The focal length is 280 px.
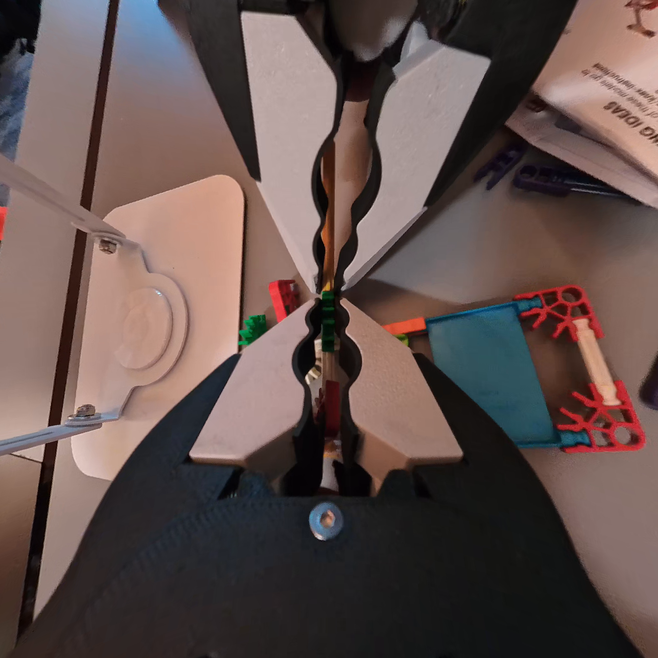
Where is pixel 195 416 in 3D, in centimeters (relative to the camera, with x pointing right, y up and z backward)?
(-3.5, -2.3, -7.3)

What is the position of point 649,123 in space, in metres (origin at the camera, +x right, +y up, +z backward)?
(0.110, 0.071, -0.095)

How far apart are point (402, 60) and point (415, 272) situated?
0.286ft

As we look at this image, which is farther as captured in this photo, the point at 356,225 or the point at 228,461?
the point at 356,225

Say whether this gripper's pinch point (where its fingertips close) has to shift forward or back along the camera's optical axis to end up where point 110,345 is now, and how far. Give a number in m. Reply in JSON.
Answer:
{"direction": "forward", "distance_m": 0.072}

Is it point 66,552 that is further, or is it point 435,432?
point 66,552

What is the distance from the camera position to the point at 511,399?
4.64 inches

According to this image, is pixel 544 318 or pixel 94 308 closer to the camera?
pixel 544 318

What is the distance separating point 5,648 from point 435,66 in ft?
1.58

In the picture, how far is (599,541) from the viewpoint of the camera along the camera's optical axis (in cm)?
10.8

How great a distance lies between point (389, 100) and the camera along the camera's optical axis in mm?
78

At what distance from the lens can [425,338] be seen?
0.463 feet

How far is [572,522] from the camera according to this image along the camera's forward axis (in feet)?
0.37

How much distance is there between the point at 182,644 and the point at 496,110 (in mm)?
130

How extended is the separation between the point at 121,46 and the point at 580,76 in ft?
1.34

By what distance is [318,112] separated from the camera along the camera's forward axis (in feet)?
0.26

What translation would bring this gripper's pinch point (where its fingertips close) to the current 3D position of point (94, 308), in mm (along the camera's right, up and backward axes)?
(-205, 2, -89)

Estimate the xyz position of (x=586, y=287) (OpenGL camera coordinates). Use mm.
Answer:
(112, 18, -119)

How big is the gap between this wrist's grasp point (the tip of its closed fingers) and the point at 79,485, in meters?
0.26

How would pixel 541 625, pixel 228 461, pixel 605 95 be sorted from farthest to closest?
pixel 605 95 → pixel 228 461 → pixel 541 625

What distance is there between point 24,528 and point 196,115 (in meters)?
0.39

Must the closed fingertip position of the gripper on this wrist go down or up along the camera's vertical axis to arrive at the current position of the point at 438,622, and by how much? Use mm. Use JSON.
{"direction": "down", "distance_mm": 57}

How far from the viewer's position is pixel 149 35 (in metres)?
0.27

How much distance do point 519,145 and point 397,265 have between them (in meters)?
0.08

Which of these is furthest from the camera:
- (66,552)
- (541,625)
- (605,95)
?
(66,552)

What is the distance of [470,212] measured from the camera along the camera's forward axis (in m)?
0.14

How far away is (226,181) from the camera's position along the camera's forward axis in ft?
0.67
